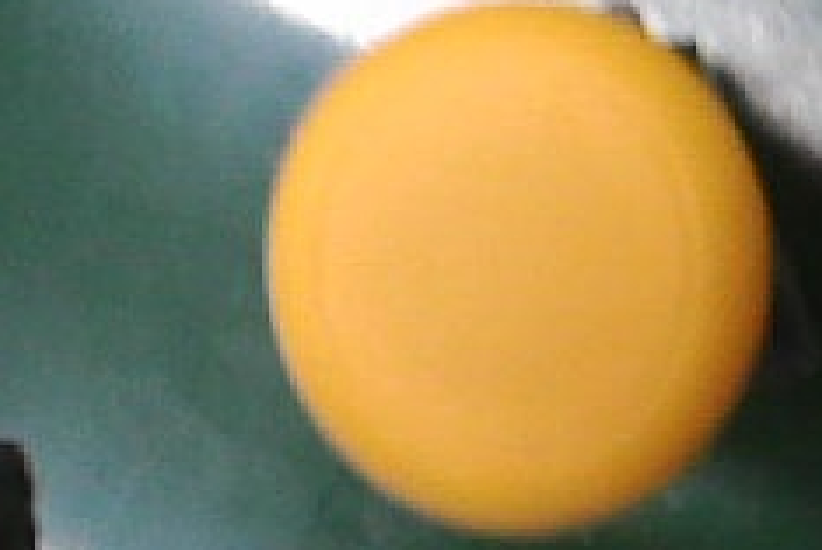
How wide must the gripper open to fit around the yellow button at (522,239) in m?

0.039 m

What depth does the camera see the yellow button at (522,239) at in m?

0.127 m

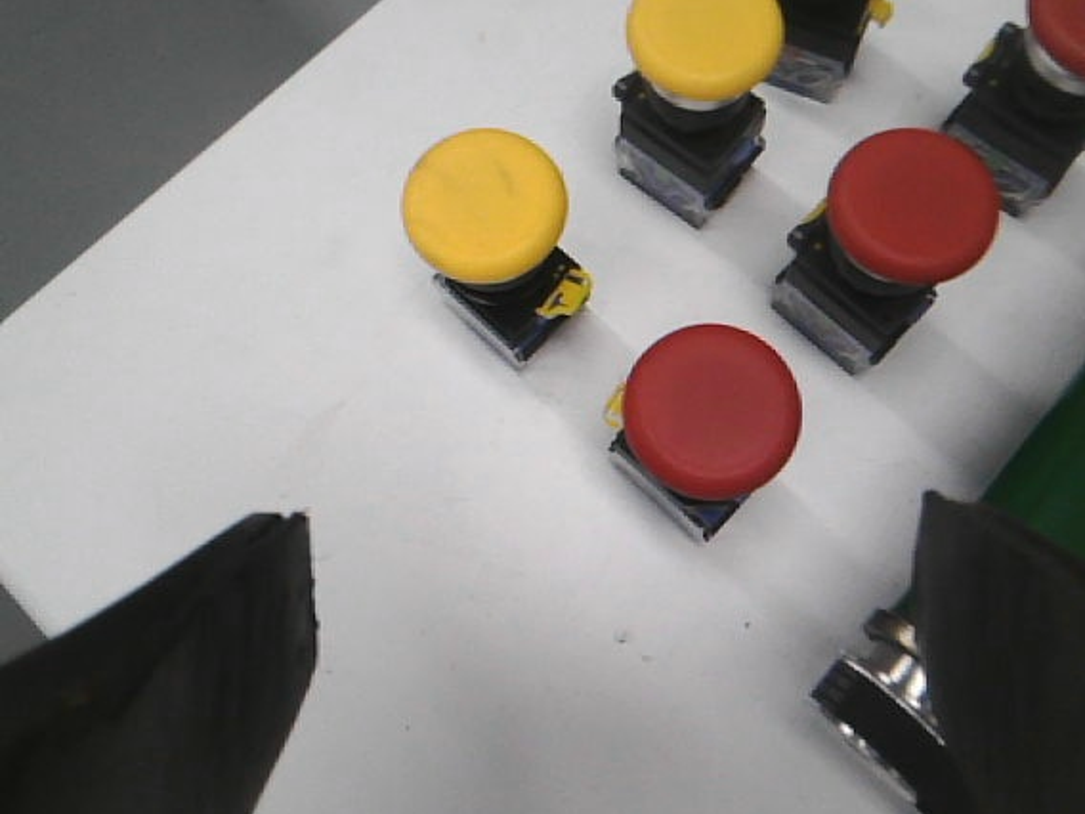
What depth does the camera see the yellow button at (486,199) at in m?

0.213 m

